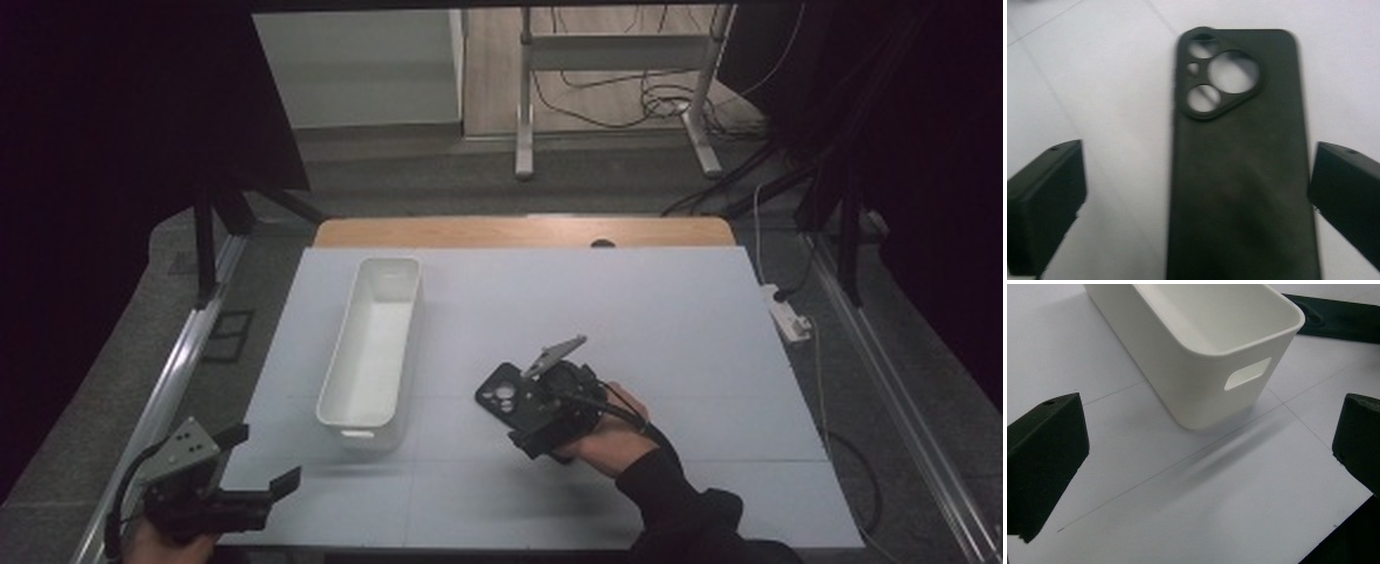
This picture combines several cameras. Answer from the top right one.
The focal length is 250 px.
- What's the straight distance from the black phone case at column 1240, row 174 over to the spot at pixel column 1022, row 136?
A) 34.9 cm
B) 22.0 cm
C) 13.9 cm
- C
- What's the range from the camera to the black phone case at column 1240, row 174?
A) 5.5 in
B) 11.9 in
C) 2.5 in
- A
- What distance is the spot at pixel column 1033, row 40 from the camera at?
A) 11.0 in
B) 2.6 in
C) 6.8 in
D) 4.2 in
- C
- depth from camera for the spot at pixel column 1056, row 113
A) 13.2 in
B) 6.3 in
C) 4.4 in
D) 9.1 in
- B
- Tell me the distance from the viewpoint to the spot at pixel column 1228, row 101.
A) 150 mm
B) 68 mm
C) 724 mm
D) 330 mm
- A
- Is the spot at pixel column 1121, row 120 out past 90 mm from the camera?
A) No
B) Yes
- B
